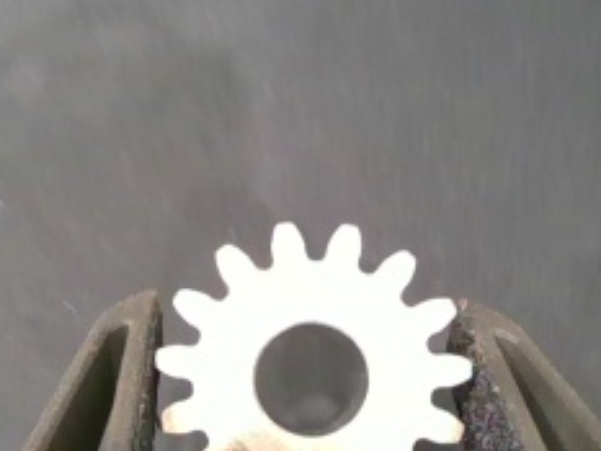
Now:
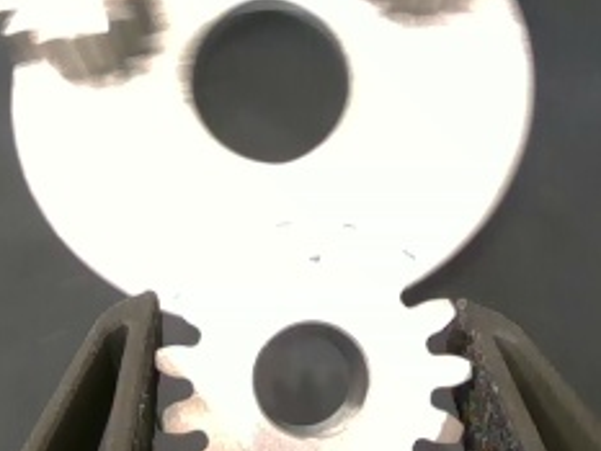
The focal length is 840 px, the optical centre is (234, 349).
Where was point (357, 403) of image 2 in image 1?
moved
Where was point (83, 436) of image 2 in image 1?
on the gripper
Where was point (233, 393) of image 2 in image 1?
moved
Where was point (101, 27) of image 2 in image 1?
out of view
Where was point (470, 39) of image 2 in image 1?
out of view
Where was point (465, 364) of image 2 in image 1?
on the gripper
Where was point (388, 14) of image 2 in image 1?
out of view
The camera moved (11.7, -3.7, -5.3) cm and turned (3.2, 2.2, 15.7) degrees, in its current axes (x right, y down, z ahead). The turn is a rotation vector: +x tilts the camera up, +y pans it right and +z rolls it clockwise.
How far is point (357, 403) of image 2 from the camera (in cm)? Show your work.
Match in image 1: it moved, so can't triangulate
Depth by eye ≈ 11.2 cm
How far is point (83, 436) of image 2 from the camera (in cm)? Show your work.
Match in image 1: it moves with the camera, so can't triangulate
Depth by eye ≈ 9.8 cm
